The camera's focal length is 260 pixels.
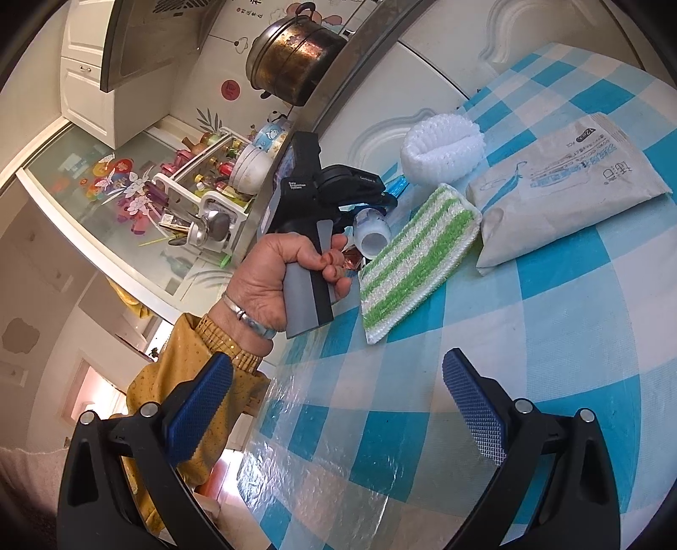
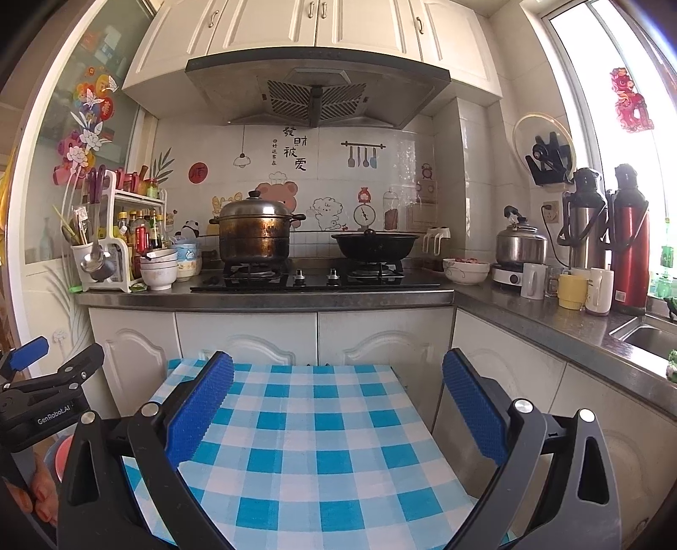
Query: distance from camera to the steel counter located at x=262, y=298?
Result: I'd say 626 mm.
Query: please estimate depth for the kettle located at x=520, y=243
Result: 686 mm from the camera.
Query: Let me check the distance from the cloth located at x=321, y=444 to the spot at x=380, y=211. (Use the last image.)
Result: It comes to 1020 mm.
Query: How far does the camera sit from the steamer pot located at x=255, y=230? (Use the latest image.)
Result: The steamer pot located at x=255, y=230 sits about 772 mm away.
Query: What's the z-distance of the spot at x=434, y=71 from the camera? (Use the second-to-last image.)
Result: Roughly 299 mm from the viewpoint.
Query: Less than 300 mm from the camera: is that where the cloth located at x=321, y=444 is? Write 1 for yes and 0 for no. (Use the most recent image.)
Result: 0
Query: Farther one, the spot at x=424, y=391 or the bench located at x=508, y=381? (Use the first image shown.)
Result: That would be the spot at x=424, y=391.
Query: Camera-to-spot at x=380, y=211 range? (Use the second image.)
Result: It's 1182 mm away.
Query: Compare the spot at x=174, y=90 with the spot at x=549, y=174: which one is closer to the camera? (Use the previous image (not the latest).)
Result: The spot at x=549, y=174 is closer.
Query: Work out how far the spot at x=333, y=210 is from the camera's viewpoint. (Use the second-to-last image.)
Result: Roughly 245 mm.
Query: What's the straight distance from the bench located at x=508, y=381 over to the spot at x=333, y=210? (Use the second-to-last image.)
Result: About 206 mm.
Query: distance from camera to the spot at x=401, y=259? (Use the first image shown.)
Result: That's 212 mm.
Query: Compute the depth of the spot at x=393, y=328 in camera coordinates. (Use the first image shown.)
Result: About 205 mm from the camera.
